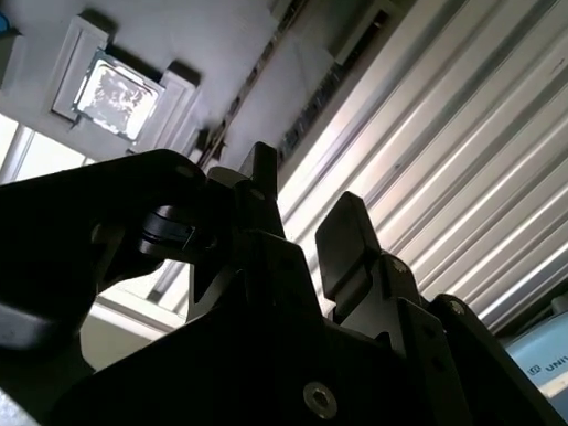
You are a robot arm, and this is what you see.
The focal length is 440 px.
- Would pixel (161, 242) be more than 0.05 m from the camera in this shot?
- yes
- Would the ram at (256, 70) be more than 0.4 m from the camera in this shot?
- no
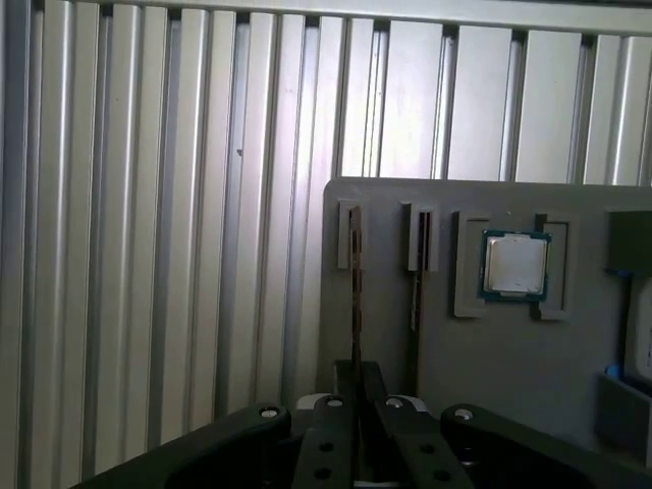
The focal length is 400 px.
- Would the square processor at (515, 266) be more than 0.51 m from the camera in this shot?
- no
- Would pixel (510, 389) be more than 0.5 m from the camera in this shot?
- no
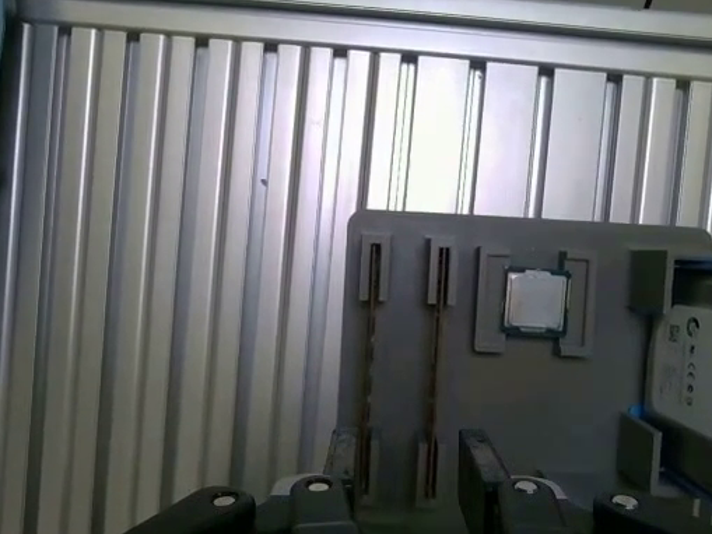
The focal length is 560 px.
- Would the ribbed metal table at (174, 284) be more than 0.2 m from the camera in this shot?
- yes
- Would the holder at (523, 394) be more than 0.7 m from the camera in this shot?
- no
